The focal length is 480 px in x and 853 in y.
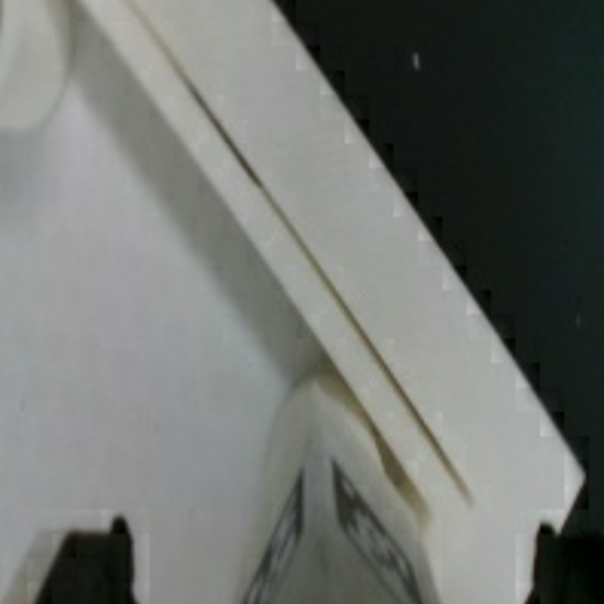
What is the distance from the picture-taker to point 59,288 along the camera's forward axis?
14.2cm

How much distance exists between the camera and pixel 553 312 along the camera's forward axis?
14.5 cm

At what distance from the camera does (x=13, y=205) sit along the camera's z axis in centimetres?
14.1

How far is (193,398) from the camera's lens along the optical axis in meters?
0.145

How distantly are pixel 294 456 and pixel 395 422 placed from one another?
0.028 m

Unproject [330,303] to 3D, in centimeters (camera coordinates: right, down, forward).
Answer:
(0.7, 0.0, 11.7)

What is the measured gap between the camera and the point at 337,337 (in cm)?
11.7

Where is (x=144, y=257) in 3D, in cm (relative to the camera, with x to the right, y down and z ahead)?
(-4.6, -0.7, 14.2)

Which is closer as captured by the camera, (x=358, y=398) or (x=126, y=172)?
(x=358, y=398)

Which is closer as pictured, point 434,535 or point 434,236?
point 434,535

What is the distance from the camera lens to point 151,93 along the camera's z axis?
0.113 m

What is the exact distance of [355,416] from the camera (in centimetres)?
12.3

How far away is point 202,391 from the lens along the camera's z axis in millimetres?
145

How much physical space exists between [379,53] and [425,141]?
2.0 centimetres

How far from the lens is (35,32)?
0.396ft

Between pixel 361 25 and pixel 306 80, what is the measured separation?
0.114 ft

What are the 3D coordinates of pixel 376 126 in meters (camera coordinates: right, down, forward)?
(0.022, -0.029, 0.142)

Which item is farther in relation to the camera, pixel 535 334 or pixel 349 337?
pixel 535 334

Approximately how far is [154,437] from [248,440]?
0.094 feet

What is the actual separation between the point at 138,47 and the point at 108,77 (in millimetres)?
30

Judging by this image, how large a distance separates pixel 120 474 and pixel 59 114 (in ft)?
0.203
